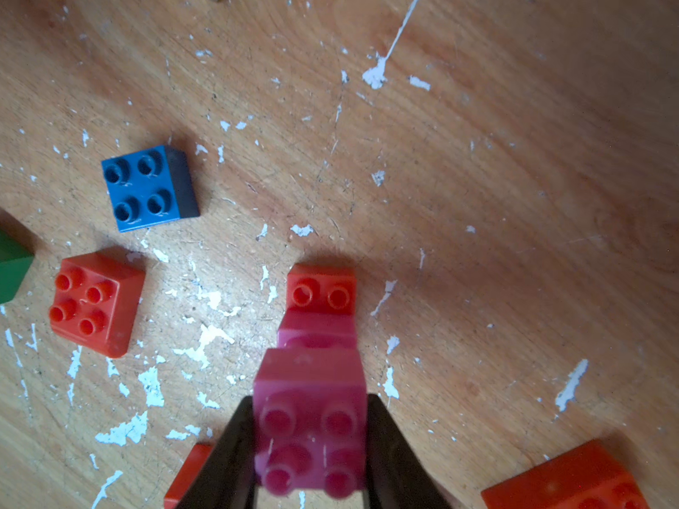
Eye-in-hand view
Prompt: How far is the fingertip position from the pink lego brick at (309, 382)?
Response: about 3.1 centimeters

